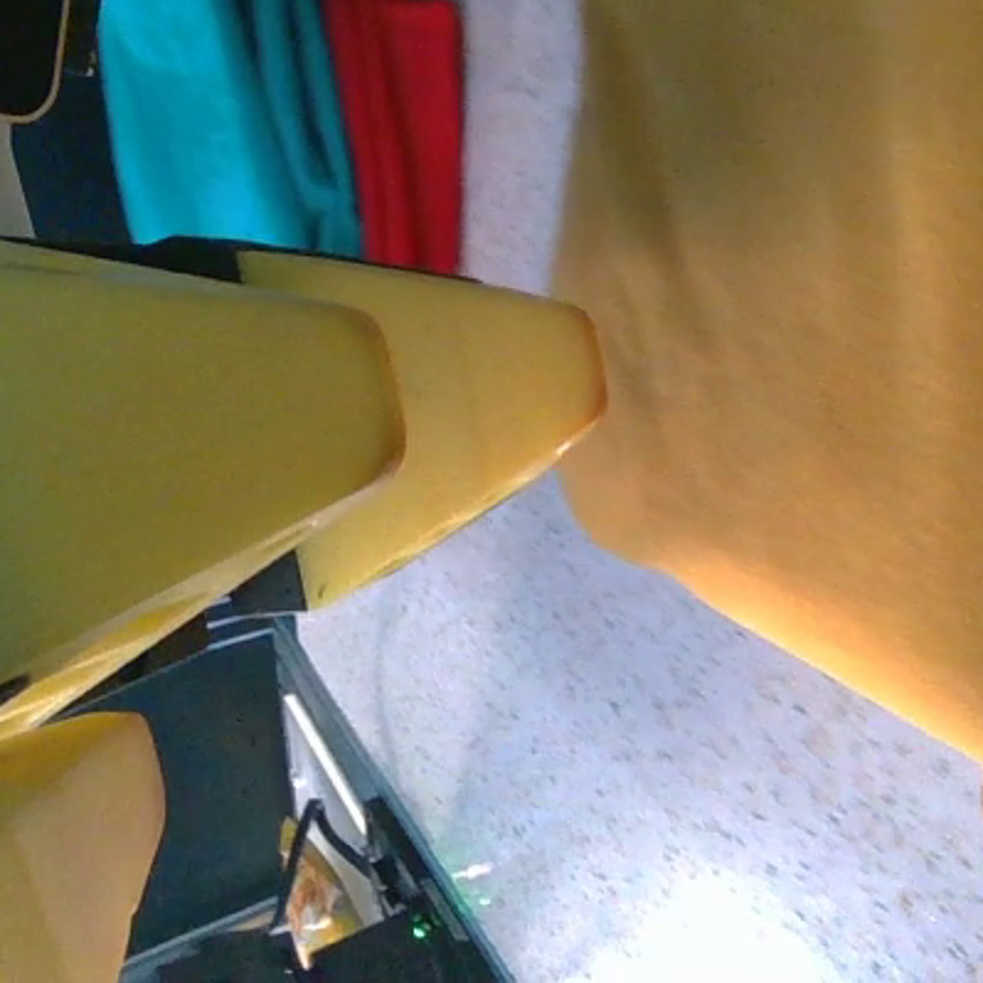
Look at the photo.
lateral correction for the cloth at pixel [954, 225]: Right.
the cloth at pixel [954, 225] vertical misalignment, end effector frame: 1.1 inches up.
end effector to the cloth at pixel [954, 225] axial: 3.6 inches.
